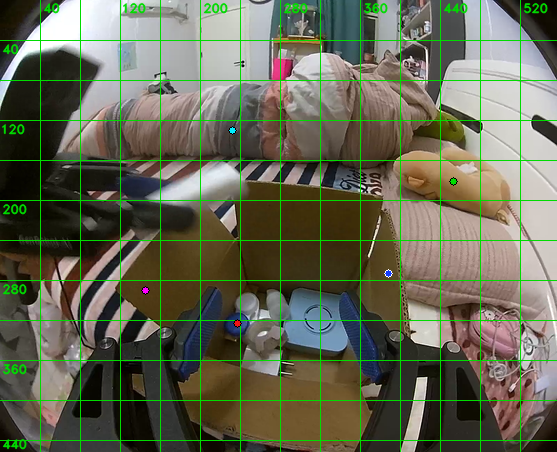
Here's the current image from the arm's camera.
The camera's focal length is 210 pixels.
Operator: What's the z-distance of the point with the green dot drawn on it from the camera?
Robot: It's about 31.2 cm away.
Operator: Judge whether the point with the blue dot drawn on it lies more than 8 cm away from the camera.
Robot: Yes
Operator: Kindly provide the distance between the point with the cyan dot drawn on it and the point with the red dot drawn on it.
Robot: Looks like 55.4 cm.
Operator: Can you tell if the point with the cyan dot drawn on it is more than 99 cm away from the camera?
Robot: No
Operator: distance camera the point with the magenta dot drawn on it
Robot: Roughly 14.0 cm.
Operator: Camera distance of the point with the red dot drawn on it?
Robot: Roughly 22.9 cm from the viewpoint.
